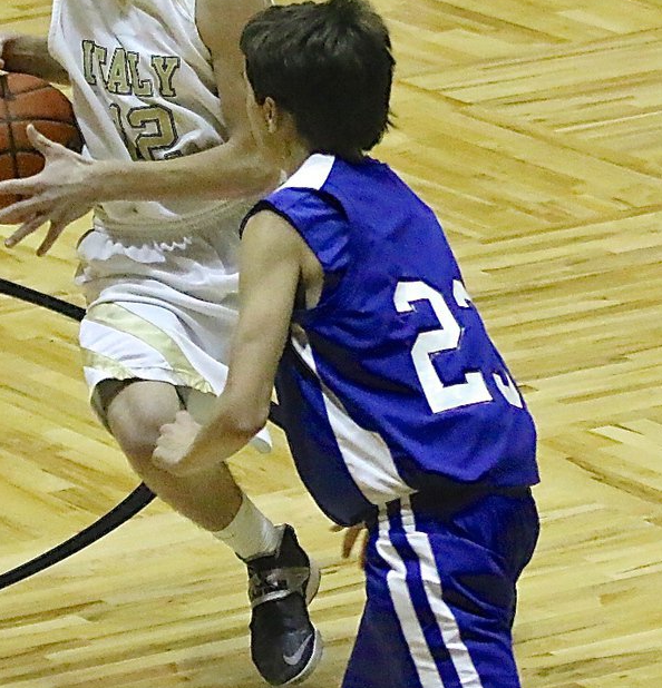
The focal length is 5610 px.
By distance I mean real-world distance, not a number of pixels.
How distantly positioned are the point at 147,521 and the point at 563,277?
6.60ft

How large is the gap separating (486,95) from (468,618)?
683 cm

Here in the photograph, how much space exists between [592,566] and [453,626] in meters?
2.41

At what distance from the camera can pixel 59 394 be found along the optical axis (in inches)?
391

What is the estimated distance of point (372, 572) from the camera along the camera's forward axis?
6.14m

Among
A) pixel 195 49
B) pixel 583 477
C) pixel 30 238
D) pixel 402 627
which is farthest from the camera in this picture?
pixel 30 238

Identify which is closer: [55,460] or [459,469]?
[459,469]

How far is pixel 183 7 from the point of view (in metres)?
7.45

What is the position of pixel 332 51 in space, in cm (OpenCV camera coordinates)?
(0, -32, 614)

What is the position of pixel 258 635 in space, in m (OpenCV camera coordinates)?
(-0.10, 0.40, 7.78)

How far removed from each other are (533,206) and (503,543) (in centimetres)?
539

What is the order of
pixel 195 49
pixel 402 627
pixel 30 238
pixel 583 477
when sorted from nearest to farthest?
1. pixel 402 627
2. pixel 195 49
3. pixel 583 477
4. pixel 30 238

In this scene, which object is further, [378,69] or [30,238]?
[30,238]

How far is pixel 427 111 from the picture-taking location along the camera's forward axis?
12.7m

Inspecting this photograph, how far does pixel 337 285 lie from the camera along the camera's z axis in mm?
6161

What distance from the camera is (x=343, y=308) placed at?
6150 mm

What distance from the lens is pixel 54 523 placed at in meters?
8.91

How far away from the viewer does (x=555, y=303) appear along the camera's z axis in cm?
1054

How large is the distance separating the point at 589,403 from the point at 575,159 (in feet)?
7.99

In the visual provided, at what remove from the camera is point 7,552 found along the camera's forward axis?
8727 mm

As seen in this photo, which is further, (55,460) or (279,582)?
(55,460)

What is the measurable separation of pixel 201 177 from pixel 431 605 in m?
1.45

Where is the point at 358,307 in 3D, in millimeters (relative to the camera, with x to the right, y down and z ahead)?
(30, -40, 6138)
